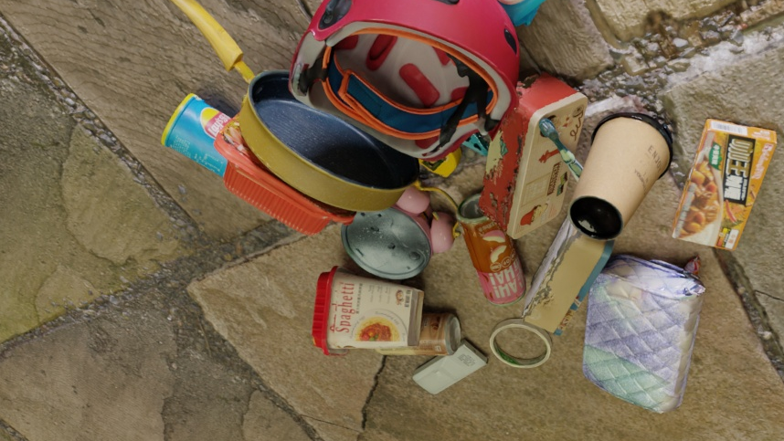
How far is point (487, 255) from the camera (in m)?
1.01
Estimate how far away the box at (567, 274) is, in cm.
100.8
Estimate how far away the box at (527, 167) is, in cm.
91.7
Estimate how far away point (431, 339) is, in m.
1.14
